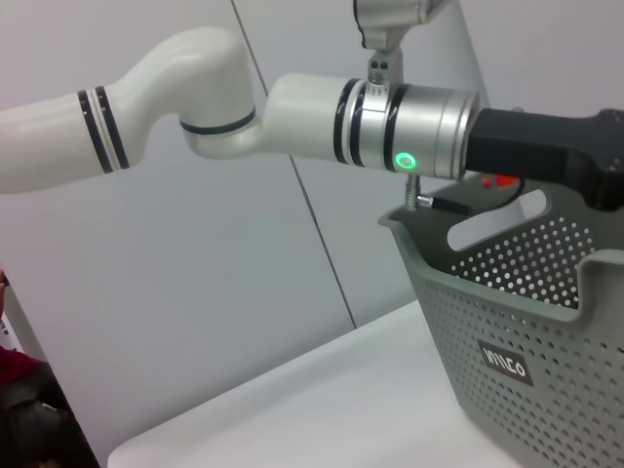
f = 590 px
Query: Who's farther from the camera here, the surface at (228,342) or the surface at (563,359)?
Result: The surface at (228,342)
Query: please estimate depth for the surface at (342,401)
Measure in cm.
Result: Approx. 64.5 centimetres
Query: distance from camera to the surface at (396,274), in cm?
Result: Approx. 87.7 centimetres
